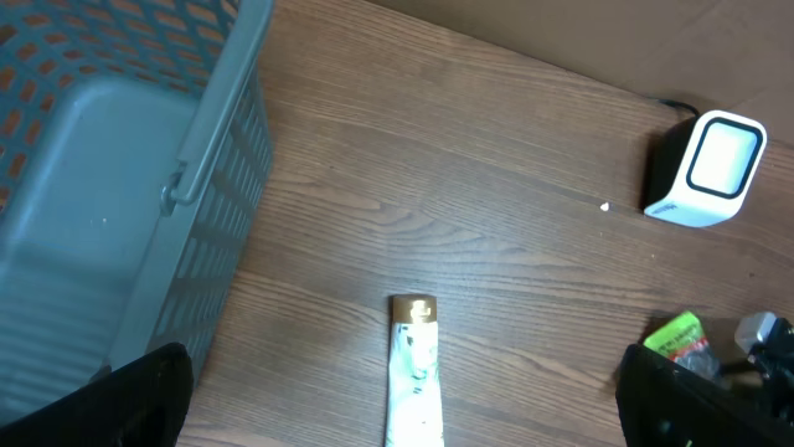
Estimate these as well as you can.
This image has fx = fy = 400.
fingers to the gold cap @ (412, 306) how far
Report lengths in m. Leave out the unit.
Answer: 0.340
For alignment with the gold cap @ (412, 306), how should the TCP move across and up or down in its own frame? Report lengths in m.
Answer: 0.014 to the right; 0.195 down
